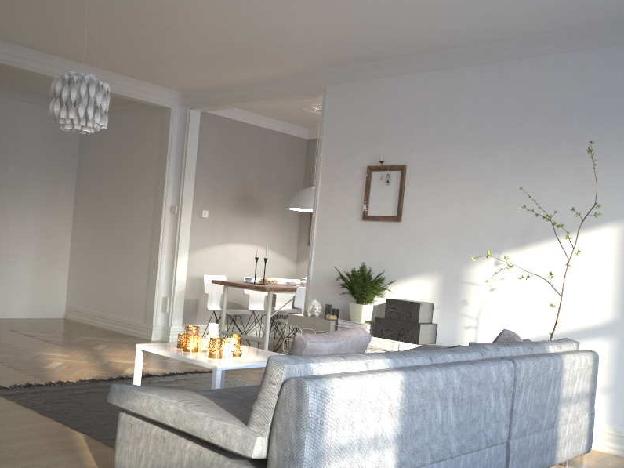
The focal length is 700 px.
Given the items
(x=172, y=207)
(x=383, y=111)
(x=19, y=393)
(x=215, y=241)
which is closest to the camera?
(x=19, y=393)

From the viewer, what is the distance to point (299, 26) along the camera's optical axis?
17.1ft

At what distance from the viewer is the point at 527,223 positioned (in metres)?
5.06

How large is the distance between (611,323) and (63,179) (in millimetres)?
6865

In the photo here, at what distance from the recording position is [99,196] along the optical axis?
8642mm

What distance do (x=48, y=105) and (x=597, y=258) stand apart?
6.82 m

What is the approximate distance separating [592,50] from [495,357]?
99.9 inches

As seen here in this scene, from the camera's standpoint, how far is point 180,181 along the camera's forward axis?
25.5ft

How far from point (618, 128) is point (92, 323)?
6.30 meters

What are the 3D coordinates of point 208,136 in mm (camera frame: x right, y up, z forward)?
(-1222, 1149, 8174)

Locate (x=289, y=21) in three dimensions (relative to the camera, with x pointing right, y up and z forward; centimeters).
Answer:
(-17, 154, 514)

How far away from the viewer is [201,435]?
2.45 metres

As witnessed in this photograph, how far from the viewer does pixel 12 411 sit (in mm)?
4071

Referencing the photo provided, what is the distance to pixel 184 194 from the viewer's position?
7755mm

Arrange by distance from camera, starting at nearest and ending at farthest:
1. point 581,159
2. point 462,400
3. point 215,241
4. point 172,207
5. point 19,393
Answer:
point 462,400 < point 19,393 < point 581,159 < point 172,207 < point 215,241

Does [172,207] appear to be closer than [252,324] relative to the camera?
Yes

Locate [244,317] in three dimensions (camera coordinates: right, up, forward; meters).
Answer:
(-0.85, -1.06, 8.74)

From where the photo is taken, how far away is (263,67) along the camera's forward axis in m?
6.45

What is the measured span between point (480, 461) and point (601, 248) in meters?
2.19

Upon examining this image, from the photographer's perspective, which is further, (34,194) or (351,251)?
(34,194)

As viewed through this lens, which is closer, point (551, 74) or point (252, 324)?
point (551, 74)

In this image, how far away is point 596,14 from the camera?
180 inches

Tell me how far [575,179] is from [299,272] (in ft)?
16.3
